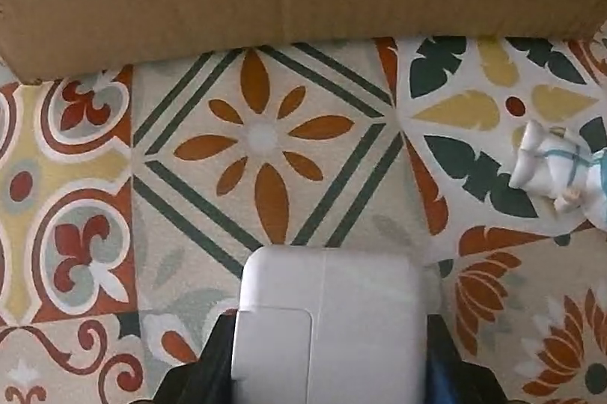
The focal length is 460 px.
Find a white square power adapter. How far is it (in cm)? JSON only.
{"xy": [331, 325], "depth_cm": 9.7}
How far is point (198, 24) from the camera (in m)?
0.134
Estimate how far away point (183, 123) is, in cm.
14.7
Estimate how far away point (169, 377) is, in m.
0.089
